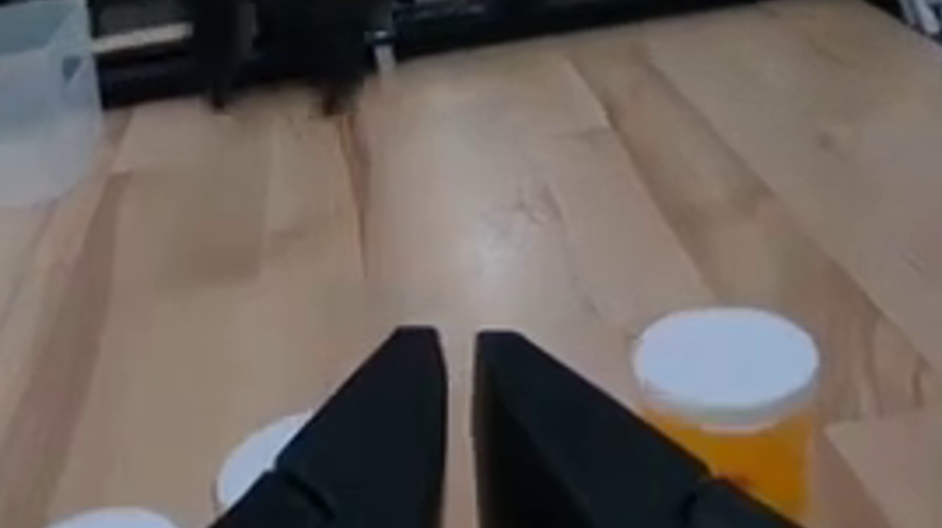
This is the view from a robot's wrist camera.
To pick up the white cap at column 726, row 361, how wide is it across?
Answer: That'd be about 1.8 inches.
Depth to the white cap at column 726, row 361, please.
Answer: 11.3 inches, roughly.
